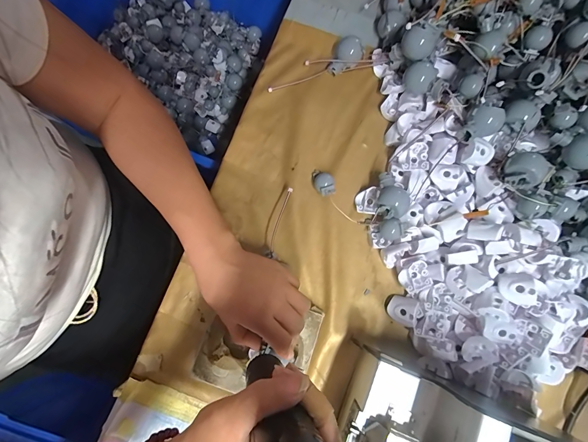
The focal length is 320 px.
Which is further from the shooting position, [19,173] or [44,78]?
[44,78]

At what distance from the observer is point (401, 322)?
35.9 centimetres

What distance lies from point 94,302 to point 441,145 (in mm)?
424

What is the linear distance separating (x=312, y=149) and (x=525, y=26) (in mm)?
281

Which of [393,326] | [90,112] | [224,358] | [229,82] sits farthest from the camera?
[229,82]

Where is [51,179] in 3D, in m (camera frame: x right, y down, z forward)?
(-0.175, -0.030, 0.232)

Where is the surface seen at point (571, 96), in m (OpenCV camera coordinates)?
(0.317, -0.142, 0.366)

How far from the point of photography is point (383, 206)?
1.167 ft

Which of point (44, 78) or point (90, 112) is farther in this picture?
point (90, 112)

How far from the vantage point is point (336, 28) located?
1.532 ft

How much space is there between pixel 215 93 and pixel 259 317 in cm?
65.5

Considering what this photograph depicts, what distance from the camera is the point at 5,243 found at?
0.206 metres

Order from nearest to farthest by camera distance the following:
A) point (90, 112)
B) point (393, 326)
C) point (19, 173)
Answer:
1. point (19, 173)
2. point (90, 112)
3. point (393, 326)

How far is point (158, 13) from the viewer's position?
2.568 feet

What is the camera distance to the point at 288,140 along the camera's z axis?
42.0 centimetres

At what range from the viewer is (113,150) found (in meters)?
0.321

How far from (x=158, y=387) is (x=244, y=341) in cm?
12.4

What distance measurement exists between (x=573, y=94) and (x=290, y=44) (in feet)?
1.154

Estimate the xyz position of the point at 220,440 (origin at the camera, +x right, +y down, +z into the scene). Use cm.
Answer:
(-4.1, 12.1, 17.7)

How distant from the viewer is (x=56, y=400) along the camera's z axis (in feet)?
2.764

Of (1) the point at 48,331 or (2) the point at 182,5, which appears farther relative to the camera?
(2) the point at 182,5

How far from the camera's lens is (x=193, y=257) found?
298mm

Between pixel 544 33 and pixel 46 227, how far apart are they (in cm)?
51.8
